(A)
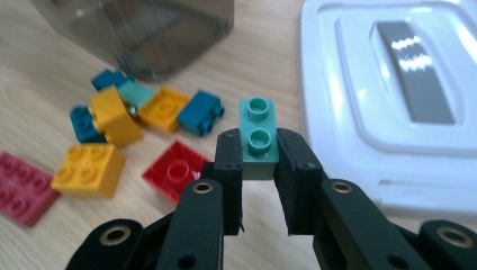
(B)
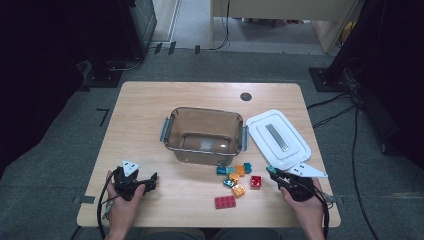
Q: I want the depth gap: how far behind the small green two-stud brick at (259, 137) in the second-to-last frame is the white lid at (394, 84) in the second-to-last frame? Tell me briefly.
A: Depth difference is 8.9 cm.
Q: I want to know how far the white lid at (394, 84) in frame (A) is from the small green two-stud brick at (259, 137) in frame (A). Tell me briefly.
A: Just about 14.8 cm.
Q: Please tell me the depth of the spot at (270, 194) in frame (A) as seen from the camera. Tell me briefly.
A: 15.5 cm from the camera.
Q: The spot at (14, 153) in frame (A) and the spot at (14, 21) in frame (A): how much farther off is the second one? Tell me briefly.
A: Close to 12.6 cm.
